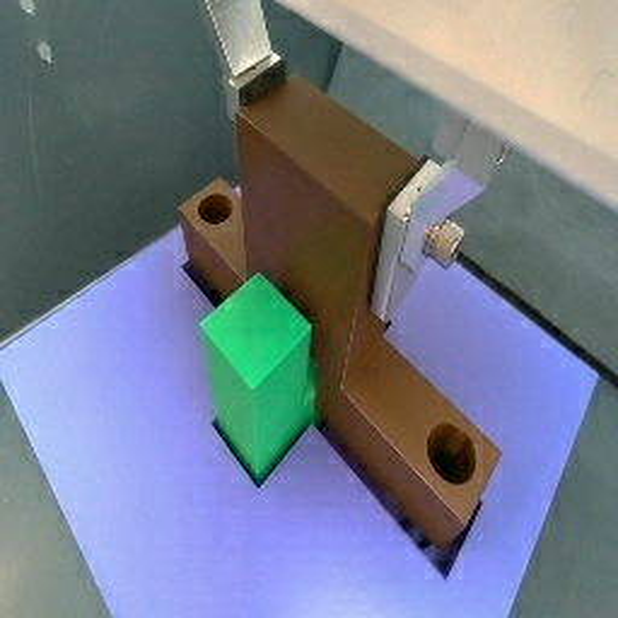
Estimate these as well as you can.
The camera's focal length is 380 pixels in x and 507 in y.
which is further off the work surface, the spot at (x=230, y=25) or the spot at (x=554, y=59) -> The spot at (x=554, y=59).
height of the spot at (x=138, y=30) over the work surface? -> 5.5 cm.
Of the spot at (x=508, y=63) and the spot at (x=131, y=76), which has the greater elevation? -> The spot at (x=508, y=63).
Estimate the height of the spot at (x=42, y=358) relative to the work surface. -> 0.0 cm.
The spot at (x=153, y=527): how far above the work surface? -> 0.0 cm.
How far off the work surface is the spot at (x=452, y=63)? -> 13.4 cm.
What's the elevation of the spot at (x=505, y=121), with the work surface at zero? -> 13.0 cm.
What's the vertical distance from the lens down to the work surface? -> 16.2 cm.
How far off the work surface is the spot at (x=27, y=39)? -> 6.3 cm.
